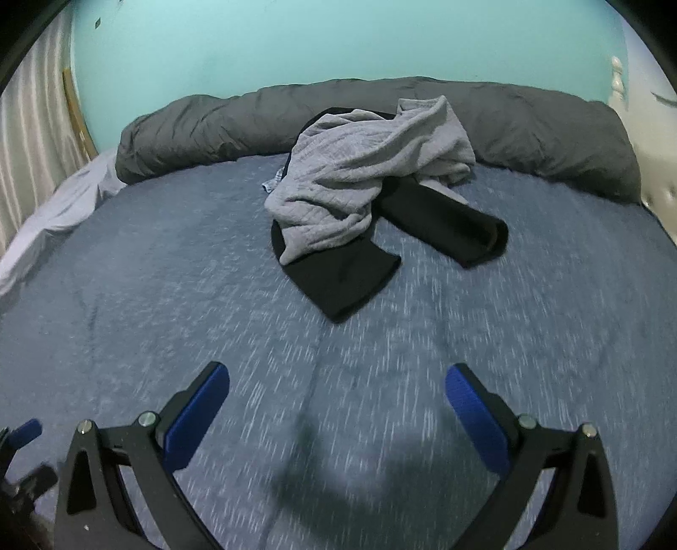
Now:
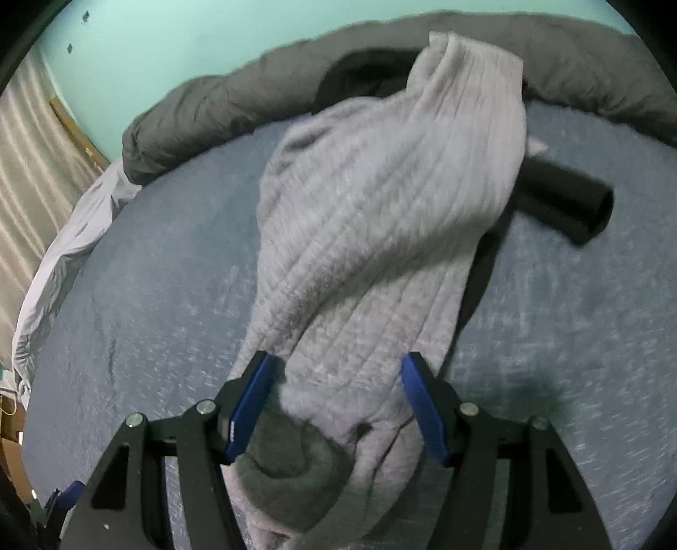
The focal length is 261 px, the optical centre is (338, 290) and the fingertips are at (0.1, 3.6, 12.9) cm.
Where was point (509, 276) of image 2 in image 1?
[401, 283]
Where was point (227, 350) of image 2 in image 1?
[203, 314]
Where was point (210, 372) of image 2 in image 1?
[188, 328]
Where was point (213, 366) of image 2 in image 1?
[191, 324]
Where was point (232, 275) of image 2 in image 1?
[212, 266]
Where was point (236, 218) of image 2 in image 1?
[218, 226]
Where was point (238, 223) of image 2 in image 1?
[219, 231]
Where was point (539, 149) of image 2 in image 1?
[459, 200]
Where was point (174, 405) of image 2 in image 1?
[155, 350]
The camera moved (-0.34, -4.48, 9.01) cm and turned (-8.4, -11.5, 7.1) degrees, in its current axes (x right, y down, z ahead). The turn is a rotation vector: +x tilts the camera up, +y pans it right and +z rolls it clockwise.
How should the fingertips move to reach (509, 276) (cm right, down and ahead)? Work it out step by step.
In image 1: (401, 283)
Lens distortion: too large to triangulate
Depth ≈ 14.4 cm
Right of the camera ≈ 11.2 cm
Down from the camera ≈ -0.9 cm
From the fingertips = (right, down, depth) − fingertips = (11.2, -0.9, 14.4) − (0.1, 3.6, 12.9) = (11.1, -4.5, 1.5) cm
Between the fingers? no
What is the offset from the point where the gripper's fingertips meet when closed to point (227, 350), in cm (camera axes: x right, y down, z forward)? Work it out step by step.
In image 1: (203, 314)
Lens distortion: large, but it mostly cancels out here
Without the rotation = (203, 314) rotated by (8.4, 11.5, -7.1) degrees = (266, 287)
Disparity in y = 287 − 350 = -63 px
Pixels from centre = 287 − 290 = -3 px
Depth = (focal length × move down − pixels from centre × move ahead) ÷ disparity = (261 × (-4.48) − (-3) × 9.01) ÷ (-63) = (-1169.28 − (-27.03)) ÷ (-63) = -1142.25 ÷ (-63) = 18.1 cm
Right of the camera ≈ -8.5 cm
Down from the camera ≈ 4.6 cm
From the fingertips = (right, down, depth) − fingertips = (-8.5, 4.6, 18.1) − (0.1, 3.6, 12.9) = (-8.6, 1.0, 5.2) cm
Between the fingers? no
